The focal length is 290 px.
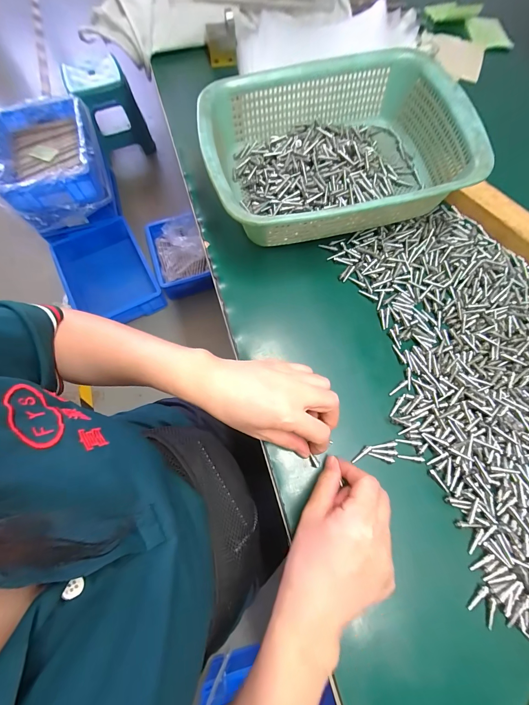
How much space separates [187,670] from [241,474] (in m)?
0.25

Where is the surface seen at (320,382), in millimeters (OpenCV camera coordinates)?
(52, 28, 274)

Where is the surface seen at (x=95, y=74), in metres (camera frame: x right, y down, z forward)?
(-0.586, -0.962, 1.021)

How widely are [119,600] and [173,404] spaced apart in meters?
0.34

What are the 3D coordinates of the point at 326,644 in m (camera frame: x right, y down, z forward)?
(0.043, 0.204, 0.206)

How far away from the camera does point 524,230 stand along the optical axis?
0.36m

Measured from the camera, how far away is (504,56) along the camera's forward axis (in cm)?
50.4

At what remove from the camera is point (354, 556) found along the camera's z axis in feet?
0.69

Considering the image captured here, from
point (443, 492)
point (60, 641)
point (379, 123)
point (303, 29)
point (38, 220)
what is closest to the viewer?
point (60, 641)

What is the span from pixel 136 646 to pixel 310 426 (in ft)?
0.56

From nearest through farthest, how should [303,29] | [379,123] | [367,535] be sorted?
[367,535] < [379,123] < [303,29]

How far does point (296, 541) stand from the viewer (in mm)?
236

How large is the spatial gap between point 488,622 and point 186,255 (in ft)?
3.78

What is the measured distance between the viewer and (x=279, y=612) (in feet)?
0.70

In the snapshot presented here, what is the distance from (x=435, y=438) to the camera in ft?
0.96

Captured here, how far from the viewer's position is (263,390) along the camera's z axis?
0.827 ft

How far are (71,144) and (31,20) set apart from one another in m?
1.02

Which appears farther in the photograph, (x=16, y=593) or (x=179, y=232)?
(x=179, y=232)

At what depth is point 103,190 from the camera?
1.02 meters

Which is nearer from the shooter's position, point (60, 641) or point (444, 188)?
point (60, 641)

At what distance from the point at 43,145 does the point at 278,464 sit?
4.190 feet

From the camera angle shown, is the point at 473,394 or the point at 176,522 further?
the point at 473,394

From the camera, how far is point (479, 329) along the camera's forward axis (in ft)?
1.08
